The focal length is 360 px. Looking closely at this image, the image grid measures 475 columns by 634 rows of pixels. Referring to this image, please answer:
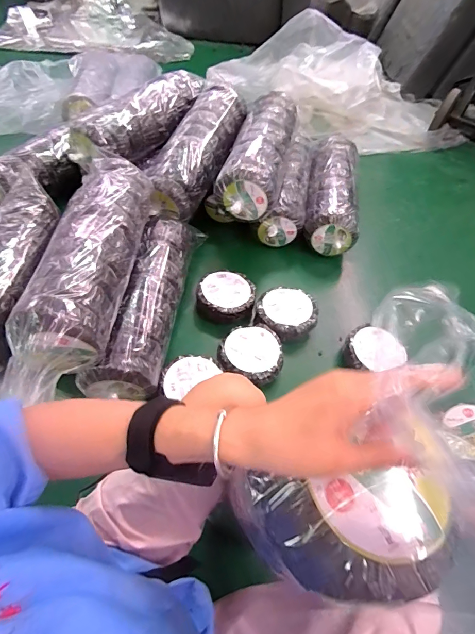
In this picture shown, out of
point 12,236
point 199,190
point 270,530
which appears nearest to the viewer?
point 270,530

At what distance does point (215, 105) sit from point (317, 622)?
4.638ft

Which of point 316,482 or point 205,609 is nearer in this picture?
point 316,482

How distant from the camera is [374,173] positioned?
1653mm

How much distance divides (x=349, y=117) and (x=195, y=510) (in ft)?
6.618

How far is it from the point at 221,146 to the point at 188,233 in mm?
353

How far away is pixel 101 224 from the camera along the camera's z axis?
85.7cm

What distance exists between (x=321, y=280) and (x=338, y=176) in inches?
15.70

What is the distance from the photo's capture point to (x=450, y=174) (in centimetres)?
175.2

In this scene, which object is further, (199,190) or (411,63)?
(411,63)

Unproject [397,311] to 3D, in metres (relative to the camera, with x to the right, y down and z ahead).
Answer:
(0.113, -0.004, 0.255)

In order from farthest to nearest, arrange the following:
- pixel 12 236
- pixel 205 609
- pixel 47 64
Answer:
pixel 47 64 → pixel 12 236 → pixel 205 609

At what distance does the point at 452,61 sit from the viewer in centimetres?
206.8

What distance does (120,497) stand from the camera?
49.0 cm

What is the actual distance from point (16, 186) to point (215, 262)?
27.03 inches

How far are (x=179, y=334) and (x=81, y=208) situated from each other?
17.32 inches

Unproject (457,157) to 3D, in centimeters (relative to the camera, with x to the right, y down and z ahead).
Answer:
(112.7, -81.8, 185.6)

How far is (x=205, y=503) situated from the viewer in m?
0.532

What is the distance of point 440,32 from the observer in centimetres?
205.0

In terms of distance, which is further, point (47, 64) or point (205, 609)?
point (47, 64)

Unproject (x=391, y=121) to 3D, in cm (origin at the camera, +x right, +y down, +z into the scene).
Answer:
(83.6, -105.9, 196.1)

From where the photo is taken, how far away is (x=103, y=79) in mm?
1715

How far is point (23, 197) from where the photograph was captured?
113.5 cm
